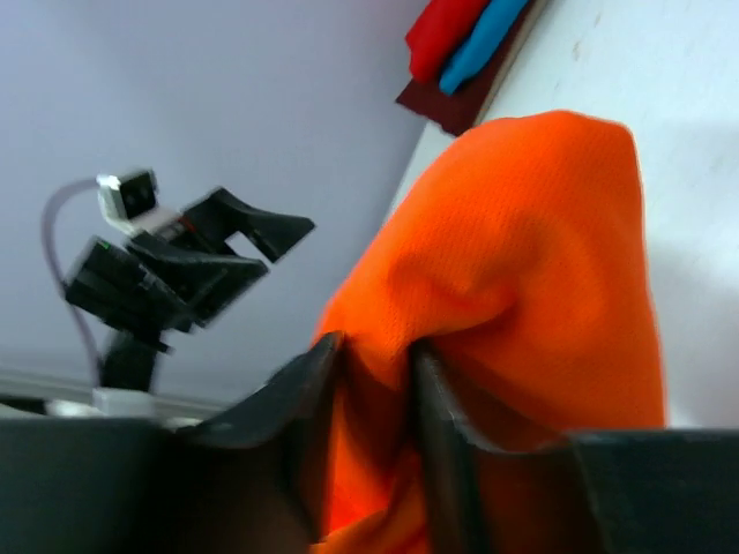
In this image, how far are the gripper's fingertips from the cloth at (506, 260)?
5.1 centimetres away.
